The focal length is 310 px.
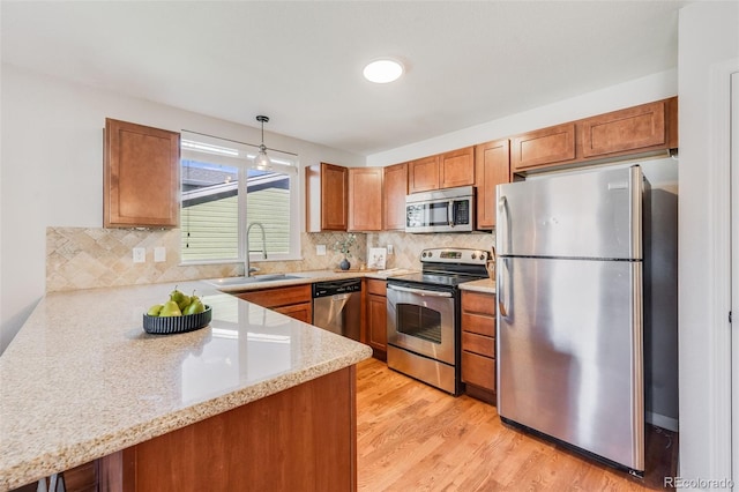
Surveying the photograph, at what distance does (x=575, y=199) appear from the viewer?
5.94ft

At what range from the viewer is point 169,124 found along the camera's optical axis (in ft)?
8.63

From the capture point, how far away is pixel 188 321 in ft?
3.75

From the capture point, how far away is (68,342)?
1038 mm

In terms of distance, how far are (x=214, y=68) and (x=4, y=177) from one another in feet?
4.96

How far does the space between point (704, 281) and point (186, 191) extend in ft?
11.6

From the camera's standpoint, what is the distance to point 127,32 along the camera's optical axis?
1.70m

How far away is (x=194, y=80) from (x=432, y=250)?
8.44 ft

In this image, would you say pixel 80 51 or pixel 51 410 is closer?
pixel 51 410

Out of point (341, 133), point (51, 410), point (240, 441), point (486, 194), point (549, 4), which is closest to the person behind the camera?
point (51, 410)

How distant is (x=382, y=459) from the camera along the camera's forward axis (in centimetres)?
182

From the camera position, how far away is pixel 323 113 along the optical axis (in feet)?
9.19

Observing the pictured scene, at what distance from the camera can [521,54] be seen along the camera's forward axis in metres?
1.92

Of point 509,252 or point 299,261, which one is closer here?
point 509,252

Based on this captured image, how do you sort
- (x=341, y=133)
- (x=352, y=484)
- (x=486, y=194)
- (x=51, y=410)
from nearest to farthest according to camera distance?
(x=51, y=410) → (x=352, y=484) → (x=486, y=194) → (x=341, y=133)

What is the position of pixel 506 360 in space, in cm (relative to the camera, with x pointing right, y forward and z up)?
(92, 210, -78)

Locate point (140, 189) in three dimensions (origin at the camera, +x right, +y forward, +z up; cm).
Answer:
(-164, 222, 40)

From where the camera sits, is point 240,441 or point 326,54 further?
point 326,54

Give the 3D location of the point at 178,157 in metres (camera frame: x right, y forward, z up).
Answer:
(-1.46, 2.38, 0.67)

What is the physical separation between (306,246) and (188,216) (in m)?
1.23

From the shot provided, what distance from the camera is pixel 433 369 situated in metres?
2.65

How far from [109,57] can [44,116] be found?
28.1 inches

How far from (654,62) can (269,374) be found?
283 cm
